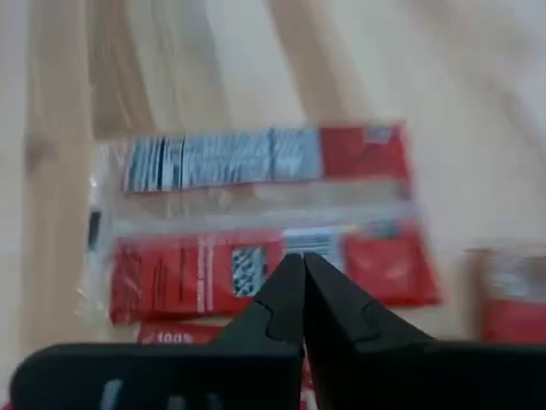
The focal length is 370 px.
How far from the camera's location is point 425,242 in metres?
0.196

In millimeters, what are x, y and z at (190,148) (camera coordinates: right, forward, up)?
(-50, 222, 34)

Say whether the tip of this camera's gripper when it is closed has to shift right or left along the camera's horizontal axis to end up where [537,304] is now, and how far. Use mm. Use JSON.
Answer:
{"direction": "right", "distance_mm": 114}

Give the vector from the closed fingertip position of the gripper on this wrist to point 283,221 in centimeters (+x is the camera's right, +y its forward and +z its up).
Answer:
(-0.3, 9.2, 1.0)

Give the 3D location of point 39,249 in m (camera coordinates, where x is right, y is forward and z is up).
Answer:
(-0.128, 0.197, -0.024)

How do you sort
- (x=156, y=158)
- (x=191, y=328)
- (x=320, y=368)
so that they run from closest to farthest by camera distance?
(x=320, y=368) < (x=191, y=328) < (x=156, y=158)

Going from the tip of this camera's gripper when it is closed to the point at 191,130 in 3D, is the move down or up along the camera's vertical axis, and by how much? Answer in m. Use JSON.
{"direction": "up", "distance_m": 0.065}

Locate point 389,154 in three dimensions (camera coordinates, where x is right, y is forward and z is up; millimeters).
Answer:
(67, 215, 29)

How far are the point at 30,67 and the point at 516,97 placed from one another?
12.88 inches

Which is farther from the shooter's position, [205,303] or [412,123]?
[412,123]

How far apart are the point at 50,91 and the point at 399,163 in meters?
0.228

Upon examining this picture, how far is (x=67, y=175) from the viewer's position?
0.215 metres

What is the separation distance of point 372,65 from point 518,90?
0.312 feet

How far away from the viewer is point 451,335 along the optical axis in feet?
0.585

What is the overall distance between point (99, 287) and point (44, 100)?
135 mm

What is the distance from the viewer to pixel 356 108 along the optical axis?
234 mm

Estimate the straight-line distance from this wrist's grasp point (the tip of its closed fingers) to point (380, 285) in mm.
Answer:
86

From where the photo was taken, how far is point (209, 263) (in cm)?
18.5

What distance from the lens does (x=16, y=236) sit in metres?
0.200

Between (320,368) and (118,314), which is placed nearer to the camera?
(320,368)

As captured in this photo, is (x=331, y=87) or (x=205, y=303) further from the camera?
(x=331, y=87)

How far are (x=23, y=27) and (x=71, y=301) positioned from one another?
213 mm

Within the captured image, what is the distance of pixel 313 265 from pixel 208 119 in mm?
161

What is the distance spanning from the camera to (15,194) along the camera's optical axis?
8.28 inches

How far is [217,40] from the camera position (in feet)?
0.848

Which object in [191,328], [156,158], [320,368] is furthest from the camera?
[156,158]

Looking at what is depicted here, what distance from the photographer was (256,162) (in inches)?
8.49
